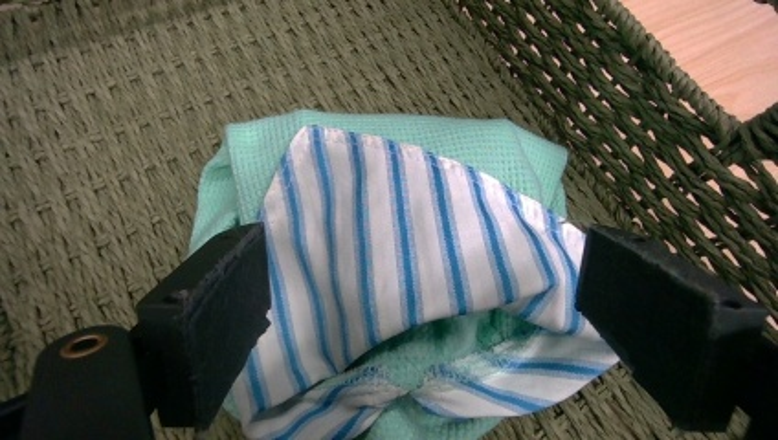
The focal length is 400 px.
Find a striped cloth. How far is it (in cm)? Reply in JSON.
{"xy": [410, 244], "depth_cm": 13.4}
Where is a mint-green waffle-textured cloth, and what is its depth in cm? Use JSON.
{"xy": [496, 147], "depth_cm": 15.7}
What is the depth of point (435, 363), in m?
0.142
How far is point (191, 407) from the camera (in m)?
0.064
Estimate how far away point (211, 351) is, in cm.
6.9
